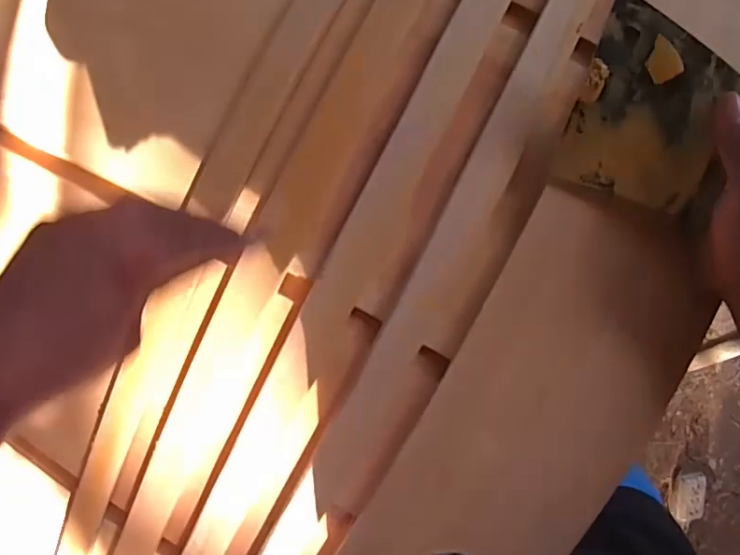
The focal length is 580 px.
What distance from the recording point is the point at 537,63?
32.2cm

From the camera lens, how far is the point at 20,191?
375mm

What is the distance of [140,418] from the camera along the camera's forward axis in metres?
0.363

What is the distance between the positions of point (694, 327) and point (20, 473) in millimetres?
500

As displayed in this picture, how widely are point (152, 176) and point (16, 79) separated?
0.163 meters

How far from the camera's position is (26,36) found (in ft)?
1.222

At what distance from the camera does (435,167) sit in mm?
337

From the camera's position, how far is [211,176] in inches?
13.83

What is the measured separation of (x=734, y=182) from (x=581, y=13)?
141mm

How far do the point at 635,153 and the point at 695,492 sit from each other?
3.893 feet

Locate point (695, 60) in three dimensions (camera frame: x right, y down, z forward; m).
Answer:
(0.174, -0.121, 0.257)

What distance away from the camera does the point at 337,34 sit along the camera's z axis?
13.34 inches

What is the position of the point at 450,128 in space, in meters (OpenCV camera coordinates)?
(0.049, -0.090, 0.335)

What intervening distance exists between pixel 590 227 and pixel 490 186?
6.2 cm

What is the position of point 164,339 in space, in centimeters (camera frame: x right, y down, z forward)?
(-13.4, 3.9, 35.8)

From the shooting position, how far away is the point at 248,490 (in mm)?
351

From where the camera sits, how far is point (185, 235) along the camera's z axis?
24.5 cm
